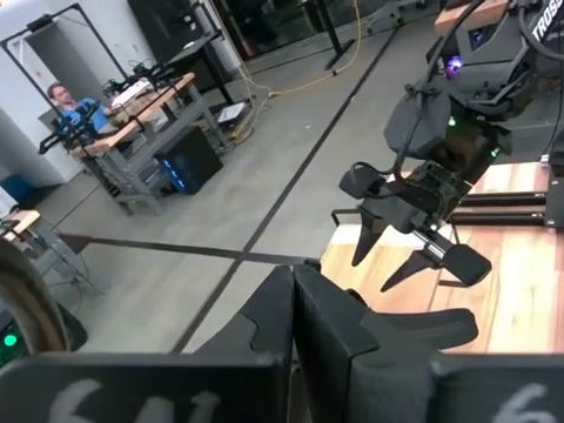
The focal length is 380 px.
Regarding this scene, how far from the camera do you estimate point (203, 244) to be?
2.804m

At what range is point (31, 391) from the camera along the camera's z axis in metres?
0.033

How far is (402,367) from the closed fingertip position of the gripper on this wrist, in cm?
6.5

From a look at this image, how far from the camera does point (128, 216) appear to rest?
384.2 cm

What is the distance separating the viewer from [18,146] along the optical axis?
5262 mm

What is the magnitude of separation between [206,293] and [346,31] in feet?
12.926

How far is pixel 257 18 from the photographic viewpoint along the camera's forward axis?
5.195 m

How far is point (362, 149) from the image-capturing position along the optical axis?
111.04 inches

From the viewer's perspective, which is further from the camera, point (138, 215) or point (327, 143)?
point (138, 215)

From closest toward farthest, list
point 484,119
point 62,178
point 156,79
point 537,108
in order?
point 484,119 → point 537,108 → point 156,79 → point 62,178

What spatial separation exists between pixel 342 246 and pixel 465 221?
28.9 cm

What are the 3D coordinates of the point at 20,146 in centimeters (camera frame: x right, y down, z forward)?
(-378.5, -94.6, 524.9)

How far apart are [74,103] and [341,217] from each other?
11.567 feet

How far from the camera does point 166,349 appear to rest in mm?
2131

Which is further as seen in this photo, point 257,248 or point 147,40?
point 147,40

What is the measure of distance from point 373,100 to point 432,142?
3.196 m

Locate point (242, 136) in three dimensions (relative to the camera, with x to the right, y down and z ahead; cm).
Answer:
(-43.2, -80.7, 411.2)

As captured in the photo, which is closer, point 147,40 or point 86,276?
point 86,276

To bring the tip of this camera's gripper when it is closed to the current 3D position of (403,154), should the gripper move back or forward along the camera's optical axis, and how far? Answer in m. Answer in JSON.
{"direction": "forward", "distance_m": 0.274}

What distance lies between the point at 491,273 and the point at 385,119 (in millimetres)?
2527

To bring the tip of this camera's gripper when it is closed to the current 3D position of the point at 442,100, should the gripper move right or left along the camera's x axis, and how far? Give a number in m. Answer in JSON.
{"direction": "right", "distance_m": 0.150}

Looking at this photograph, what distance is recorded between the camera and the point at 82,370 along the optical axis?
0.033 meters

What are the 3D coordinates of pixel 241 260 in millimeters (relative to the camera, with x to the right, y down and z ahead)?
(-267, 316, 2462)

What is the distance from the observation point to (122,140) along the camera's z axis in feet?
10.692

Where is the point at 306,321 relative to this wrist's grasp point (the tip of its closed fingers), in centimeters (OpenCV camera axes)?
(0.2, 0.4, -2.5)

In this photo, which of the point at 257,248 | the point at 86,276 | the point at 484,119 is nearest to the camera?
the point at 484,119

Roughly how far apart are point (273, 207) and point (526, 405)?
2.738m
